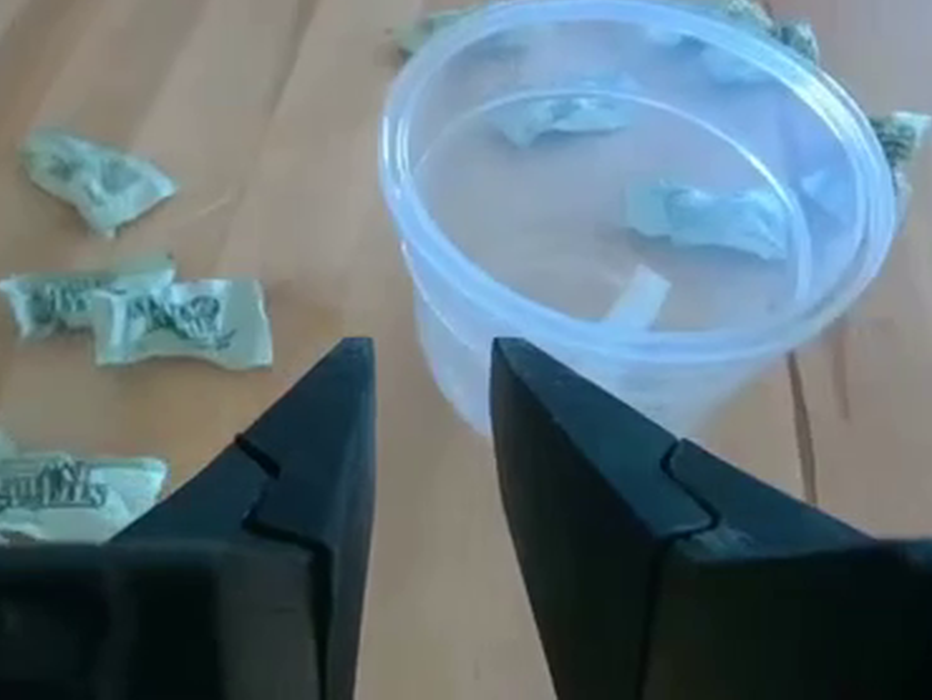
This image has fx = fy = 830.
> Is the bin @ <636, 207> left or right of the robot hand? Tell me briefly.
Right, judging by the image.
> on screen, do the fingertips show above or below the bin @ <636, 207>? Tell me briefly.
In the image, the fingertips are below the bin @ <636, 207>.
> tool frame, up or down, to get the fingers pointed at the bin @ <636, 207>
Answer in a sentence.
Go down.
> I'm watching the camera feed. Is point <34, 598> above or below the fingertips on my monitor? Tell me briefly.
Point <34, 598> appears below the fingertips in the picture.
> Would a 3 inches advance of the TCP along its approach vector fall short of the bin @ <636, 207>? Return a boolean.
True
